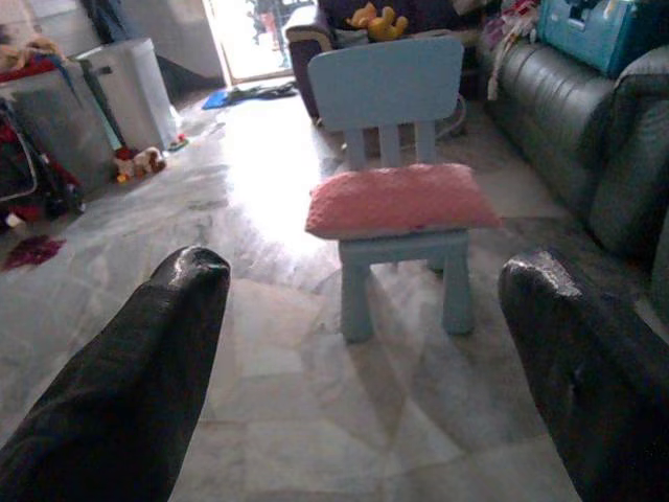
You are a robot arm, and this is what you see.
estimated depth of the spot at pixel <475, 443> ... 86.1 cm.
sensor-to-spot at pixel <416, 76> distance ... 100.1 cm.
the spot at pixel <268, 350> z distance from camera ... 111.9 cm.
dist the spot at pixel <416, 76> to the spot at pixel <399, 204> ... 31.6 cm.
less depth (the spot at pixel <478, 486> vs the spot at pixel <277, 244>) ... The spot at pixel <478, 486>.
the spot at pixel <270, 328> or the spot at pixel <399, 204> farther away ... The spot at pixel <270, 328>.
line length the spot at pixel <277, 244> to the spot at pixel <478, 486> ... 96.8 cm.
